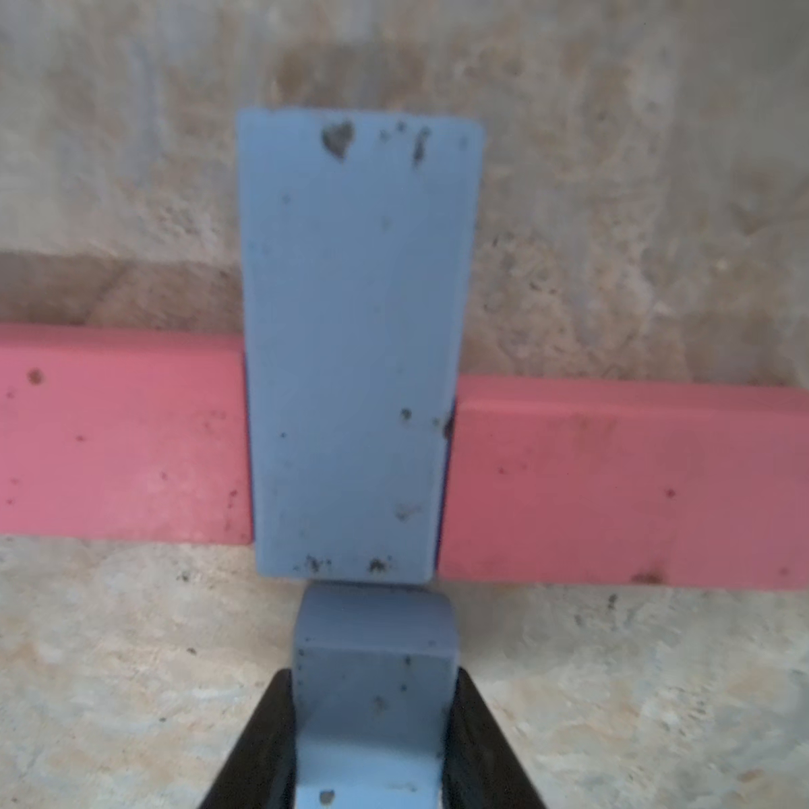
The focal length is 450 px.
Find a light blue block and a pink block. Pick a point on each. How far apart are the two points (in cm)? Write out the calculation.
Light blue block: at (373, 667), depth ≈ 7.6 cm
Pink block: at (611, 481), depth ≈ 6.7 cm
Offset across the image ≈ 4.6 cm
Depth offset = 7.6 - 6.7 = 0.9 cm
Distance = √(offset across the image² + depth offset²) = √(4.6² + 0.9²) = 4.7 cm
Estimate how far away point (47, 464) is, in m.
0.067
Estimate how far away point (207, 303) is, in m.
0.072
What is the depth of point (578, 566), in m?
0.072
